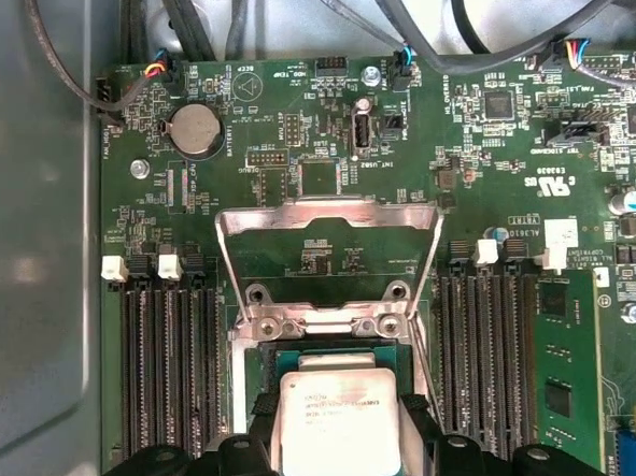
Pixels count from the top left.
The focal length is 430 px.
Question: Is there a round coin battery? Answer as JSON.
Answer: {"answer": "yes"}

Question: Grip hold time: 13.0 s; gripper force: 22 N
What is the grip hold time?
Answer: The grip hold time is 13.0 s.

Question: For this image, determine the depth of the coin battery seen at 197,129. Use millimeters. A rough figure will do.
Answer: 168

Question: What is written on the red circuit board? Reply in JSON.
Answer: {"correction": "The circuit board is green, not red; its printed markings include DEBUG and BATTERY."}

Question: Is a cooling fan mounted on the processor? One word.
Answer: No

